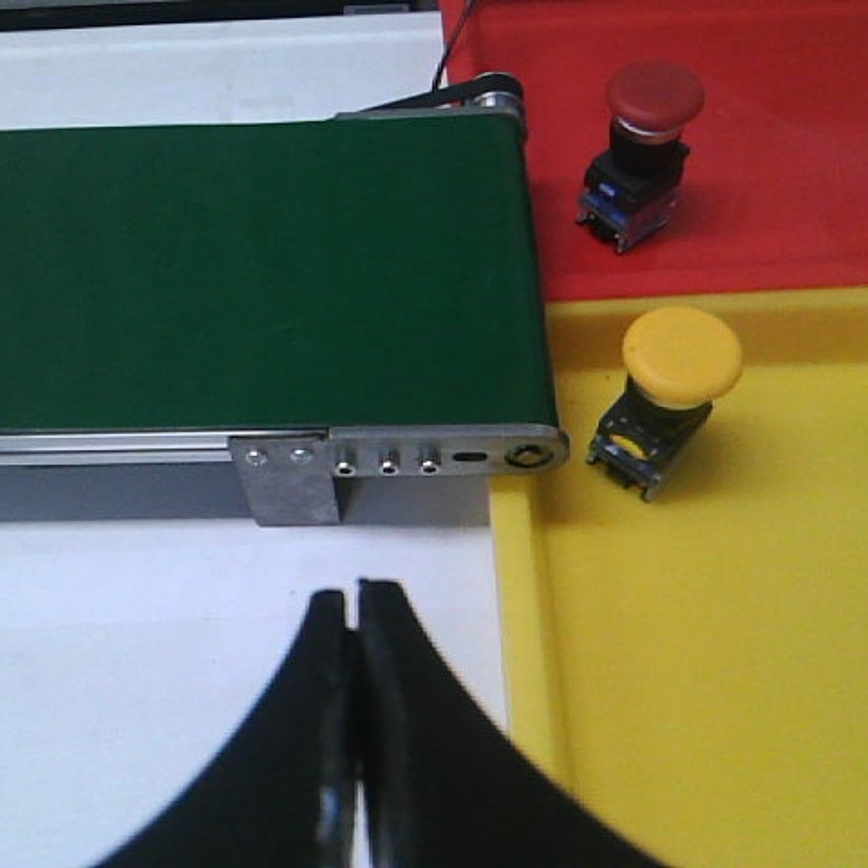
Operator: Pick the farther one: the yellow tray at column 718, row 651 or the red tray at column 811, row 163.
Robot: the red tray
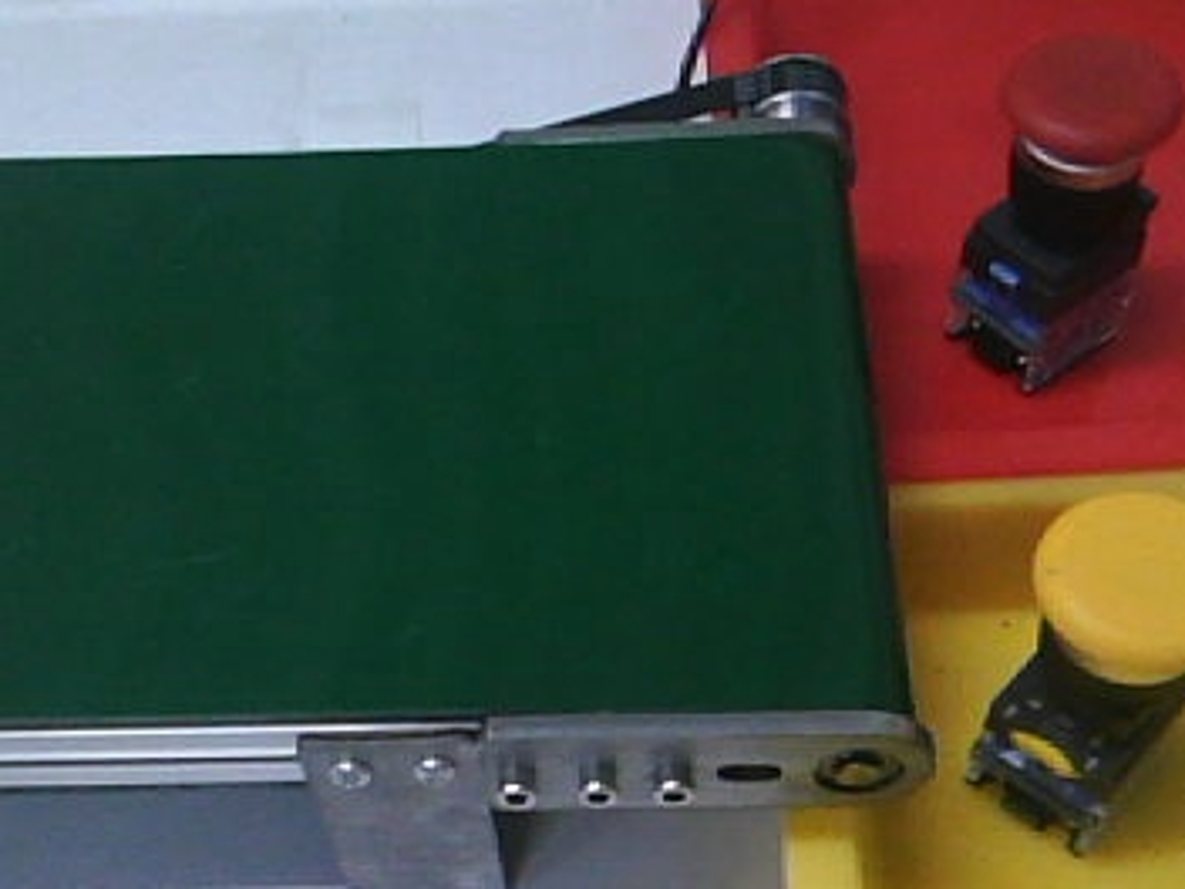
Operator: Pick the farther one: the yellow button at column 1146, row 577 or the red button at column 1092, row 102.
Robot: the red button
